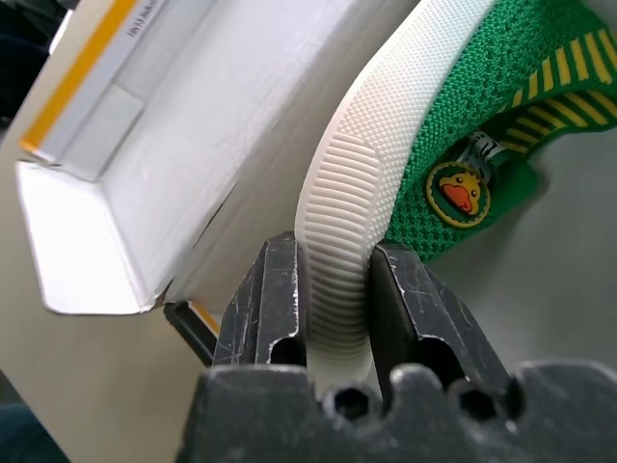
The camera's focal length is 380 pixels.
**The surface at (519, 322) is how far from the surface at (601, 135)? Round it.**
7 cm

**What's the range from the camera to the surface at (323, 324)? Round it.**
9 cm

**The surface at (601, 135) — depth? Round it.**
13 cm

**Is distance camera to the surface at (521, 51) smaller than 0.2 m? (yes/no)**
Yes

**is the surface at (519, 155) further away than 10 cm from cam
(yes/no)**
Yes

